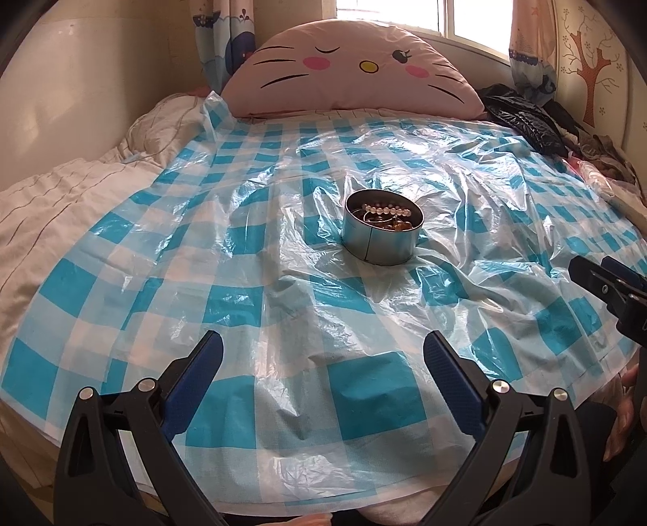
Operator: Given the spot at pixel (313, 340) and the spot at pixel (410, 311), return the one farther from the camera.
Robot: The spot at pixel (410, 311)
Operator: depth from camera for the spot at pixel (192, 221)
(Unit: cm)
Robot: 32.3 centimetres
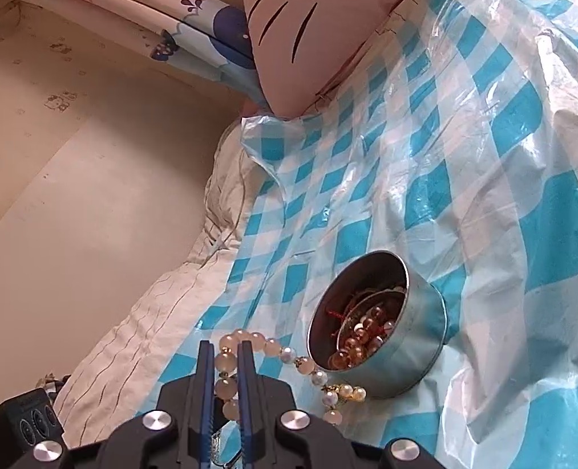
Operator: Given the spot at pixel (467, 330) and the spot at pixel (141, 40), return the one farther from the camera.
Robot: The spot at pixel (141, 40)
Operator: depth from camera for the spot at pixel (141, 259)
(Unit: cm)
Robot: 93.6 centimetres
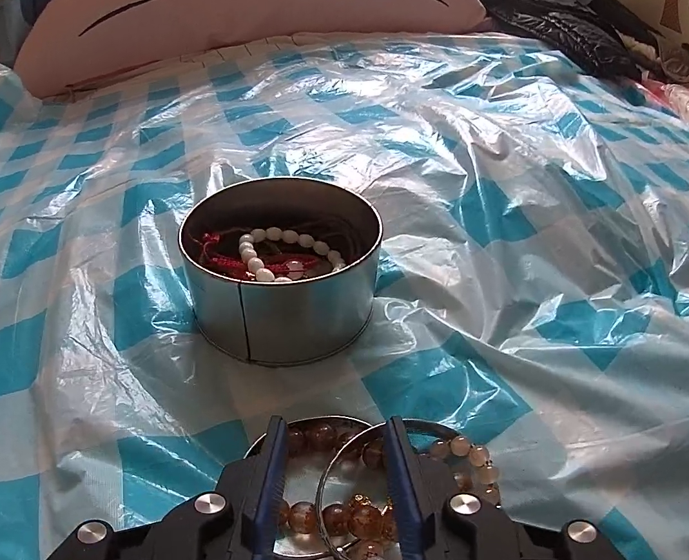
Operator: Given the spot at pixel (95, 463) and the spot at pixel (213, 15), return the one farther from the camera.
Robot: The spot at pixel (213, 15)
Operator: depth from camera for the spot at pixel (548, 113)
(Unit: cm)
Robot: 42.8 centimetres
